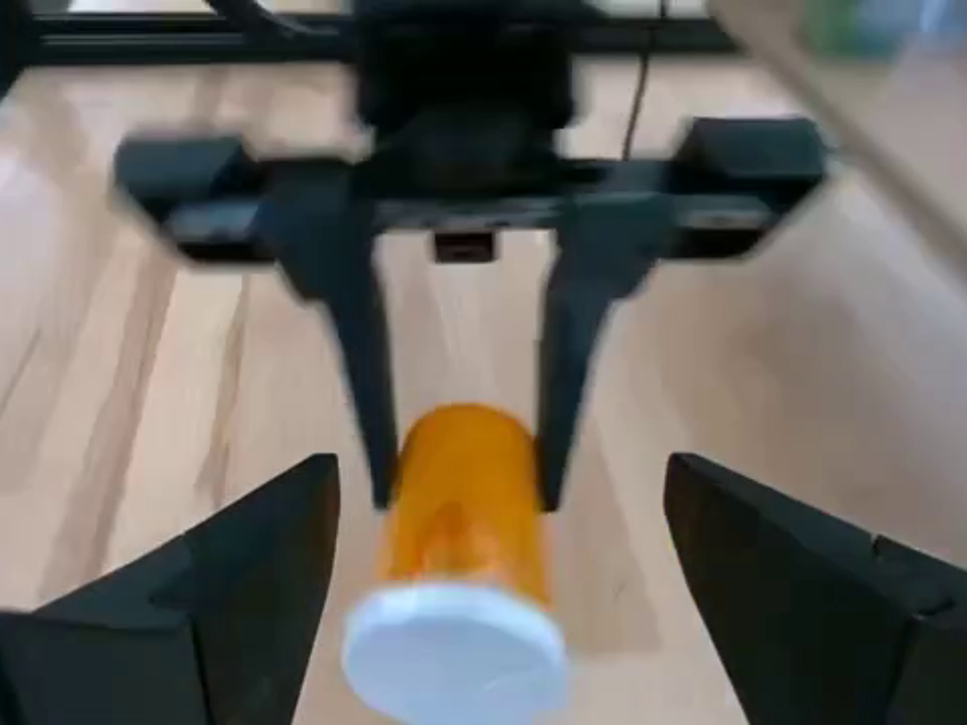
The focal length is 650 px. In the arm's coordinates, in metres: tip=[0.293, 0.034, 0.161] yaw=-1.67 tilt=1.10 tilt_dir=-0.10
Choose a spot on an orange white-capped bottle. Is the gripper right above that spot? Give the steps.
Orange white-capped bottle: pixel (456, 657)
Where the gripper would land: (489, 570)
Gap right in the picture ≈ -0.008 m
Gap up in the picture ≈ -0.014 m
Picture right, in the arm's axes = (cos(yaw), sin(yaw)) = (cos(-1.67), sin(-1.67)) = (-0.099, -0.995)
Picture up, in the arm's axes = (-sin(yaw), cos(yaw)) = (0.995, -0.099)
Move = gap right × picture right + gap up × picture up = -0.008 × (-0.099, -0.995) + (-0.014) × (0.995, -0.099) = (-0.013, 0.009) m
Goal = tip + move = (0.293, 0.034) + (-0.013, 0.009) = (0.280, 0.043) m
Length of the move = √((-0.013)² + 0.009²) = 0.016 m
Lined up (within 0.02 m)? 0.016 < 0.02, so yes
